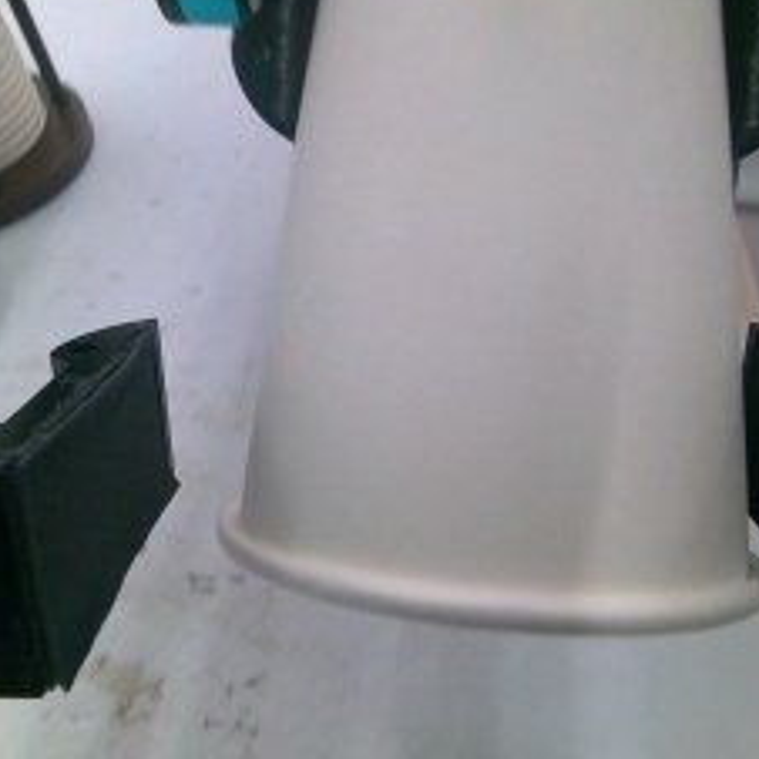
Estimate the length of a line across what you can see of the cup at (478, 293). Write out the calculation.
Real size ~ 5.5 cm
Opposite edges: (280, 293), (743, 293)
Apparent size = 743 - 280 = 463 px
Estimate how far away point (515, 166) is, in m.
0.073
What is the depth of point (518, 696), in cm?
17.9
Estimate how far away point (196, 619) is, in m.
0.195
